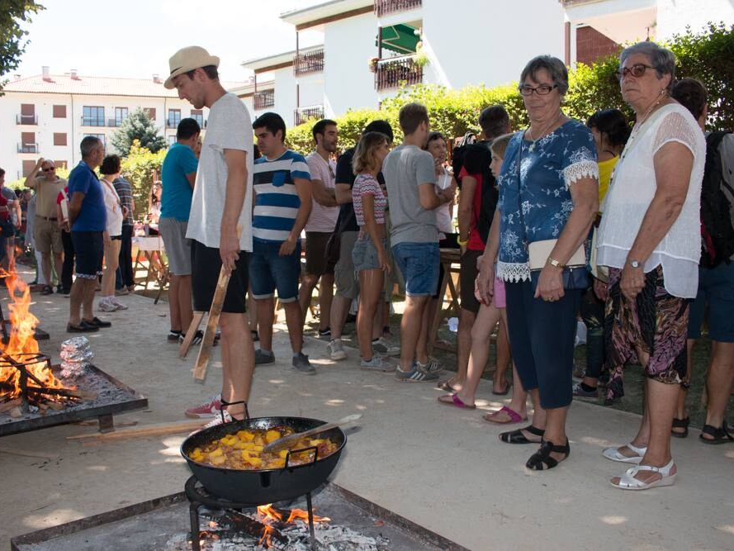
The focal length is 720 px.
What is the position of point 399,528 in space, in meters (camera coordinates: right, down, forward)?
(0.12, 0.92, 2.64)

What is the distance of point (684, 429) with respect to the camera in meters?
4.52

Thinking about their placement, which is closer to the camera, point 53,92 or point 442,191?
point 442,191

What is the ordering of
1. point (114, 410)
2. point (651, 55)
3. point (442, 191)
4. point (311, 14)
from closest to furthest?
1. point (651, 55)
2. point (114, 410)
3. point (442, 191)
4. point (311, 14)

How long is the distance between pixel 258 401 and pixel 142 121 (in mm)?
49142

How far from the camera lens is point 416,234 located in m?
5.64

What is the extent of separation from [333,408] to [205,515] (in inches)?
98.9

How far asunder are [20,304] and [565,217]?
440 cm

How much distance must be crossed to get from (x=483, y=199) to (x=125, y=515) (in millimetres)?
3396

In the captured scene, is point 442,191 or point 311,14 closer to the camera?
point 442,191

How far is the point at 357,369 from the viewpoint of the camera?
633cm

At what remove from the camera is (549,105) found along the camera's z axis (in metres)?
3.83

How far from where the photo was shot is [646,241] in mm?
3423

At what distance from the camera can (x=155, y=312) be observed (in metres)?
9.37

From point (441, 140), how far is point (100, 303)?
17.5 feet

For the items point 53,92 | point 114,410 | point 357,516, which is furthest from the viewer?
point 53,92

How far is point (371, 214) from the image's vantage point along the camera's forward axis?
19.5 ft

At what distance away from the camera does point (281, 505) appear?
2.87 metres

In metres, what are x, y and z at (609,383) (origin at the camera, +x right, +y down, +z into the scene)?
(1.56, 0.69, 4.68)

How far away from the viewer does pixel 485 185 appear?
207 inches

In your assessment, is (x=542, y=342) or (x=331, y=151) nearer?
(x=542, y=342)

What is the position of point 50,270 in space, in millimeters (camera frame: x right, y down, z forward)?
(-5199, -82, 11762)

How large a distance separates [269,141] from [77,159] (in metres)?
80.2
